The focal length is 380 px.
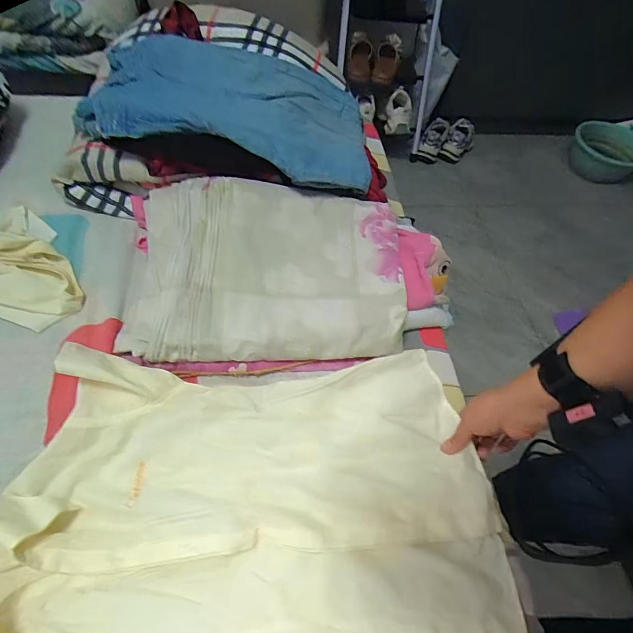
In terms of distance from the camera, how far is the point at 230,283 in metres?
0.54

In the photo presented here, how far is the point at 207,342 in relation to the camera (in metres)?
0.51

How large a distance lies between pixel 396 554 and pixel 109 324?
489 mm

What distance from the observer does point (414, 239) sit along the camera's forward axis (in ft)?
2.08

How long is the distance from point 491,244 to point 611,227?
1.935 feet

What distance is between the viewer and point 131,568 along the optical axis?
408 millimetres

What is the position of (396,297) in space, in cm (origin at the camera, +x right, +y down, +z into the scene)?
(11.8, -2.9, 55.8)

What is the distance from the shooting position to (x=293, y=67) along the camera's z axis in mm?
728

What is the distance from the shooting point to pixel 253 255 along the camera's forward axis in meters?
0.56

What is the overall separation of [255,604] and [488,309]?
120.0cm

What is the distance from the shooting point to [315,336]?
1.765ft

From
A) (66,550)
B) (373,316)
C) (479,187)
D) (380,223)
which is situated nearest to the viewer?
(66,550)

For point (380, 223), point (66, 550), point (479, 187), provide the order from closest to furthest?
point (66, 550)
point (380, 223)
point (479, 187)

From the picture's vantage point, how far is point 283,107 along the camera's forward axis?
2.095ft

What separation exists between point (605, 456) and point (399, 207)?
56.6 cm

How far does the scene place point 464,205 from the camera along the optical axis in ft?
5.42

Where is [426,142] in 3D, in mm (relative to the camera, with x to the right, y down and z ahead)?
(509, -807, 1758)

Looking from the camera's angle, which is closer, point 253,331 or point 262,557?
point 262,557

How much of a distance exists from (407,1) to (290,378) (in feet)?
5.13

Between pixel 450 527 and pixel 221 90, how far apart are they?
71.2 cm

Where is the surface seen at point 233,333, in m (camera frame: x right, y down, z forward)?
(-0.115, 0.024, 0.522)

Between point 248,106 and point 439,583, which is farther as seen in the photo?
point 248,106

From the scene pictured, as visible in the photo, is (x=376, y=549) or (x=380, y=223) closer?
(x=376, y=549)
